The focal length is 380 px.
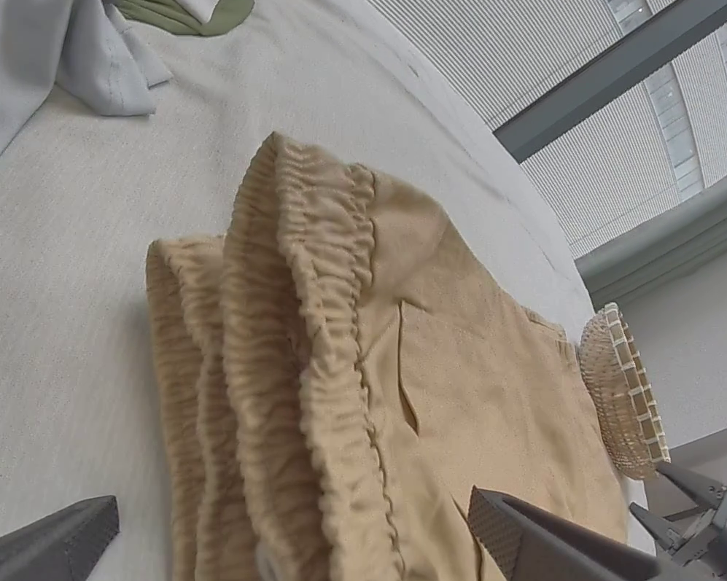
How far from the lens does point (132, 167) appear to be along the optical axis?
4.84 inches

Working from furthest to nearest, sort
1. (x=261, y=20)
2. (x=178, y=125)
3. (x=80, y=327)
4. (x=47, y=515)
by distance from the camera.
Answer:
(x=261, y=20), (x=178, y=125), (x=80, y=327), (x=47, y=515)

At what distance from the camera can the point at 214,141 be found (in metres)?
0.164

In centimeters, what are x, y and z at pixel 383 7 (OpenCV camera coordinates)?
(9.2, -84.1, 98.9)

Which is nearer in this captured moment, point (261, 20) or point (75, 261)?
point (75, 261)

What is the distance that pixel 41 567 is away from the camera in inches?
1.66

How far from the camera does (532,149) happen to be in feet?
4.341

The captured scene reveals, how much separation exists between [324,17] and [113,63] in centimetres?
38.1

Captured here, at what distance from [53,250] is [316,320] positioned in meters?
0.084

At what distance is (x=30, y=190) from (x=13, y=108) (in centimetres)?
3.1

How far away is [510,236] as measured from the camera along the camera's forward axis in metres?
0.526

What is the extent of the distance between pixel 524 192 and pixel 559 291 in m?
0.388

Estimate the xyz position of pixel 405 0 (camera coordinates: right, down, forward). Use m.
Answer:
(0.161, -0.861, 0.982)

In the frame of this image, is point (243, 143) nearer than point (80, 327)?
No

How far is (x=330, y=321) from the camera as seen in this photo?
0.273 ft

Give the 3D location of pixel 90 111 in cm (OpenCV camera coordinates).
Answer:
(-10.3, -7.3, 11.5)

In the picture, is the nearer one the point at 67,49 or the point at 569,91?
the point at 67,49

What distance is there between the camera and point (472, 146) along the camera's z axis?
664 mm

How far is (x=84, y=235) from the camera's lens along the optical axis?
0.098m

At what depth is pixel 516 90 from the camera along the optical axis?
4.132ft

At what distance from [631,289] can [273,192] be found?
207.7cm

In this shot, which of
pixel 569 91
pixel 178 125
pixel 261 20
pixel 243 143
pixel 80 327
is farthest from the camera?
pixel 569 91

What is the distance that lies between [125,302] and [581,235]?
1882 mm
